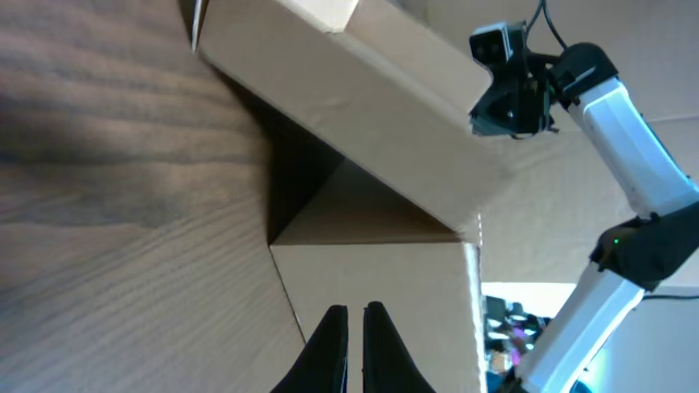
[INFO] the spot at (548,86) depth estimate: 0.439 m
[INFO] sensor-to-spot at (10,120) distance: 0.090 m
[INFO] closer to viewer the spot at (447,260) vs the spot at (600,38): the spot at (447,260)
